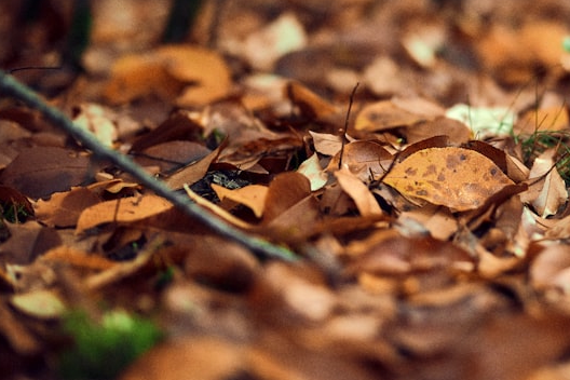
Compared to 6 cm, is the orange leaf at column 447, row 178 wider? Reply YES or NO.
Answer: NO.
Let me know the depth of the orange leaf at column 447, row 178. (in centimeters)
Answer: About 61.9 cm.
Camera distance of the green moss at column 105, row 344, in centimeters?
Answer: About 48.7 cm.
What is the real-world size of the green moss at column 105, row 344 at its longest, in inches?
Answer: About 1.8 in.
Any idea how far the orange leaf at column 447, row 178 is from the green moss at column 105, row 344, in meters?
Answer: About 0.209 m.
